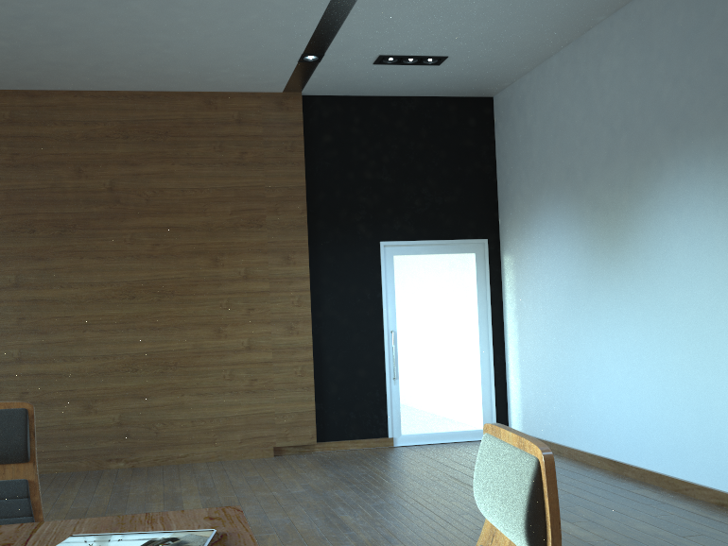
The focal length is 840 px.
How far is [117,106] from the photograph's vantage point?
822cm

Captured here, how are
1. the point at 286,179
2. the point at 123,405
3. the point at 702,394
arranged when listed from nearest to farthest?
the point at 702,394 → the point at 123,405 → the point at 286,179

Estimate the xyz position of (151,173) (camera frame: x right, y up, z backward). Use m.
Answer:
(-2.11, 0.99, -8.26)

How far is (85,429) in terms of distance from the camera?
26.1ft

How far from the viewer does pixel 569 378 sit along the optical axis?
7.74 m

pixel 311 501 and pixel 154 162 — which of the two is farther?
pixel 154 162

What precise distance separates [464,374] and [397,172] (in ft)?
7.48

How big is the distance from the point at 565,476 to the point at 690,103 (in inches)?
119

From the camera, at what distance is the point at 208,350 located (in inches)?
326

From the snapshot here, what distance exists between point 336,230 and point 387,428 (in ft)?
7.05

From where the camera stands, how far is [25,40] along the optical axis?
6674 mm

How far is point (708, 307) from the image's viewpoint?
582cm

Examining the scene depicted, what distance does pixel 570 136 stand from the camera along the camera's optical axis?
25.1 feet

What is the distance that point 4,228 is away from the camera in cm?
788

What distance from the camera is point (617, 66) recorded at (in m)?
6.86

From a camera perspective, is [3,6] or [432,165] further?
[432,165]

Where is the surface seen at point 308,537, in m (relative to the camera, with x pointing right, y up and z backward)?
(-0.35, -1.66, -5.16)

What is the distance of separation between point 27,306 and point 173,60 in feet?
8.95

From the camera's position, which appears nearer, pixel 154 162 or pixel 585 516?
pixel 585 516

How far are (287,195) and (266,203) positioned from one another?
0.80ft

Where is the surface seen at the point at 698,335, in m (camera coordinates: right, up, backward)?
(2.31, -0.44, -5.93)

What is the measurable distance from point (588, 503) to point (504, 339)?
3395 mm

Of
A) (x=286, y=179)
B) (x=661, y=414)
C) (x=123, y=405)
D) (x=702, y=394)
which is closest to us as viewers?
(x=702, y=394)
